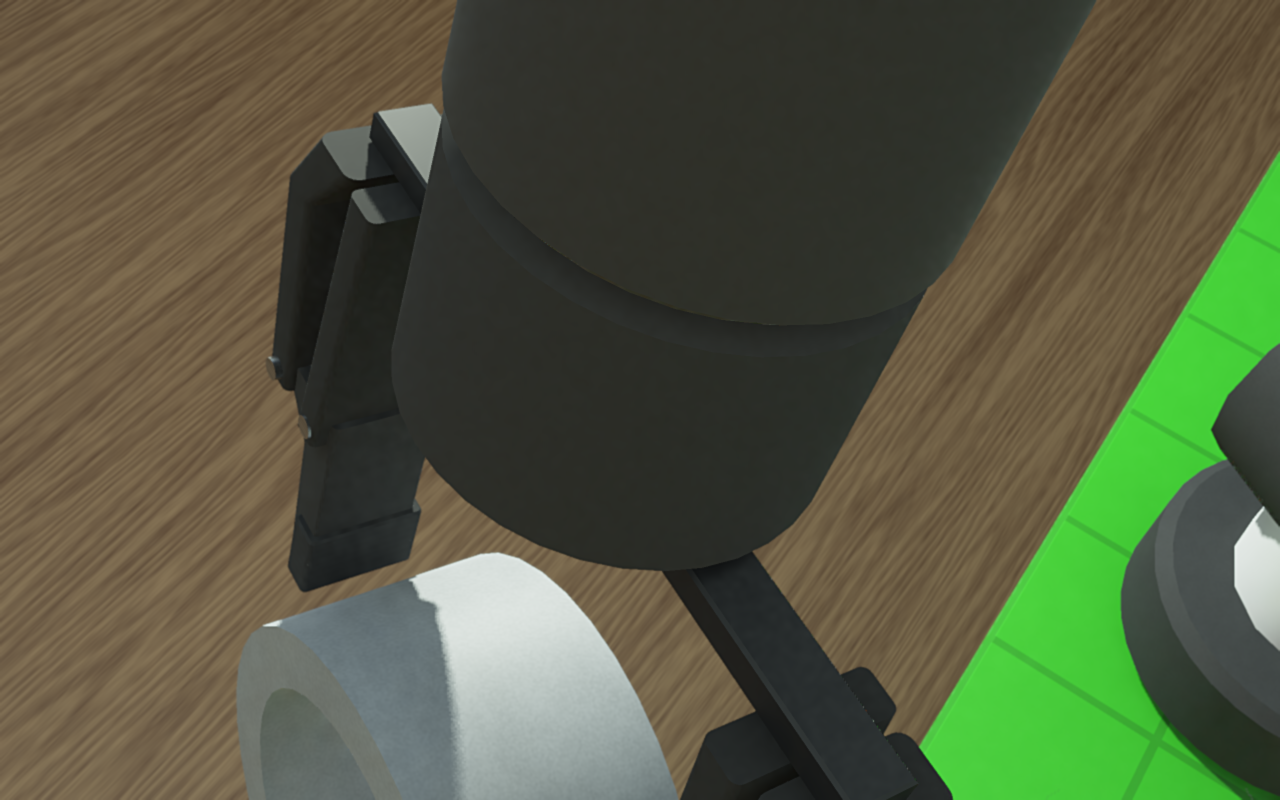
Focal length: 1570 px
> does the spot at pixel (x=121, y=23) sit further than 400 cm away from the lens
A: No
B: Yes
A
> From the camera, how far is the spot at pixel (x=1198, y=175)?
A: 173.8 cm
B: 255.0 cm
A
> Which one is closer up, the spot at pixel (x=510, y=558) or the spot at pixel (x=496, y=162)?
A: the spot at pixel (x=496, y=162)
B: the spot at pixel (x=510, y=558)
A
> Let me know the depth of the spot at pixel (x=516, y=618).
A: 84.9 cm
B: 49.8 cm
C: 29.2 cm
C
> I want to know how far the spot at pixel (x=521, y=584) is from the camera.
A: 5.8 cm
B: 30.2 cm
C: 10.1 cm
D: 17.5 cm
B
